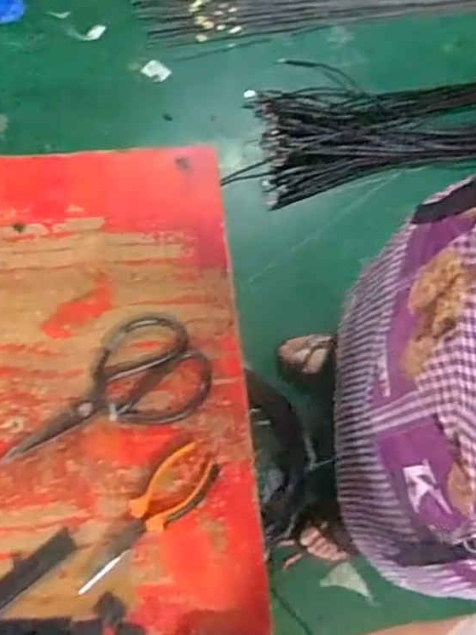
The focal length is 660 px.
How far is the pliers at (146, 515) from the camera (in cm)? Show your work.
Edge pixels: (210, 452), (78, 594)
True span across the view ~ 17.8 cm
Span in the image = sqrt((210 - 78)**2 + (594 - 452)**2) = 194 px
Distance from the camera = focal length * true span / span in the image = 660 * 17.8 / 194 = 60.6 cm
